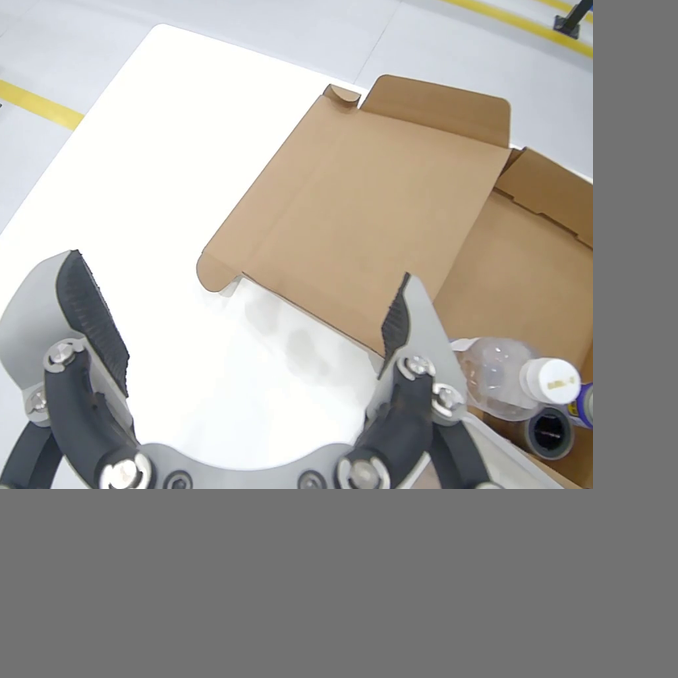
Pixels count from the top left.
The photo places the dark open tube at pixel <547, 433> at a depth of 31.5 cm.
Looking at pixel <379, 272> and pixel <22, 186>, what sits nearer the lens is pixel <379, 272>.
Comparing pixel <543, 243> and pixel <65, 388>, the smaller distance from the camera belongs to pixel <65, 388>.
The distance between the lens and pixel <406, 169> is 43.0 cm.
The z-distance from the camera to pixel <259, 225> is 42.6 cm.
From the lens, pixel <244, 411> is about 36.3 cm away.
